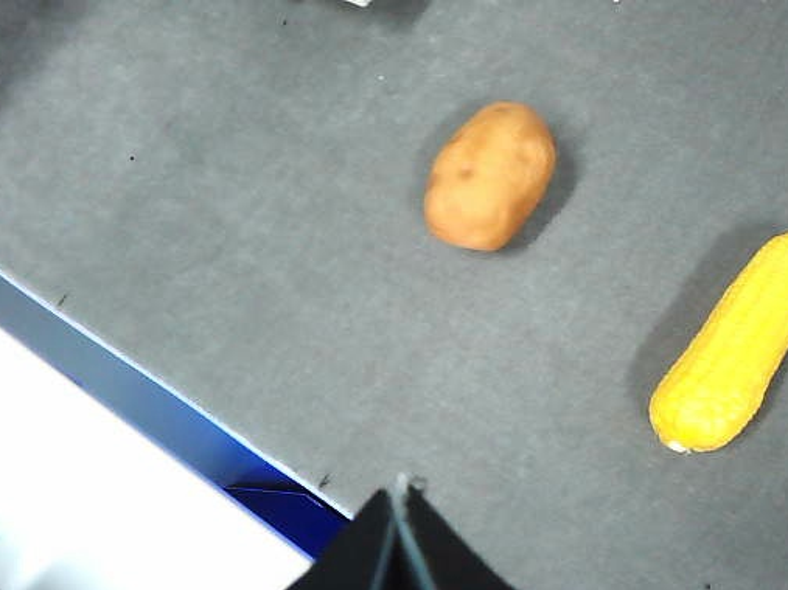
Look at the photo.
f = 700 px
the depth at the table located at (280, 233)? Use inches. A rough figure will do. ~18 in
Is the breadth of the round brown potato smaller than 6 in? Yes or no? Yes
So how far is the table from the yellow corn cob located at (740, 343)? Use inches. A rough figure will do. ~11 in
